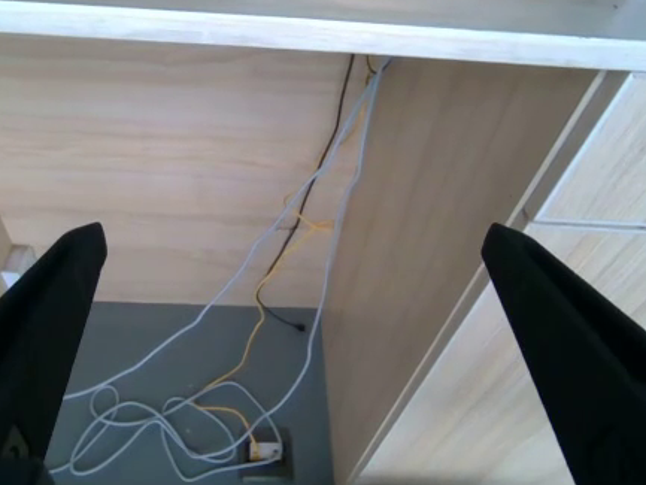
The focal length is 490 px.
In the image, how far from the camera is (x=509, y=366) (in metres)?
0.565

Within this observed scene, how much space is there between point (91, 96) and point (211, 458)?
0.752m

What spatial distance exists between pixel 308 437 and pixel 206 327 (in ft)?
1.171

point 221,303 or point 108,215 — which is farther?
point 221,303

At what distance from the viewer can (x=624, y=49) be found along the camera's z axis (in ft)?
0.970

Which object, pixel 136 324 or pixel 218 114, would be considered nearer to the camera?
pixel 218 114

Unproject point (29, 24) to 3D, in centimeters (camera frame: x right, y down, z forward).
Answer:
(-15.7, -11.7, 25.6)

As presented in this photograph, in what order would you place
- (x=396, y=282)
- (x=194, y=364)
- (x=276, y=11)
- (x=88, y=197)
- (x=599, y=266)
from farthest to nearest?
(x=194, y=364) → (x=88, y=197) → (x=396, y=282) → (x=599, y=266) → (x=276, y=11)

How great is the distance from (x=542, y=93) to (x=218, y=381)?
0.939 metres

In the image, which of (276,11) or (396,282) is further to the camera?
(396,282)

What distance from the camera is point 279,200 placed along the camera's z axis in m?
1.026

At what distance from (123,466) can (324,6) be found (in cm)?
101.9

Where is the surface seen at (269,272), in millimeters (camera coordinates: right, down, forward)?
(-127, 72, 1187)

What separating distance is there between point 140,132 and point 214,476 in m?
0.706

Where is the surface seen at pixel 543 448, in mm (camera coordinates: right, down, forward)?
(311, 294, 748)

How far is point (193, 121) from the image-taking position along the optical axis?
2.906 ft

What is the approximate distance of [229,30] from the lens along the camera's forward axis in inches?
10.40

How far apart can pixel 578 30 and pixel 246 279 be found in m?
0.985

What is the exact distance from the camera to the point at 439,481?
2.824 feet

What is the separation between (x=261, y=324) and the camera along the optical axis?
1241mm

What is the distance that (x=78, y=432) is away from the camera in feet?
3.347

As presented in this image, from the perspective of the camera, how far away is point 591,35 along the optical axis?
292mm

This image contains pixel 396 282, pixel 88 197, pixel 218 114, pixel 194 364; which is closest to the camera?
pixel 396 282
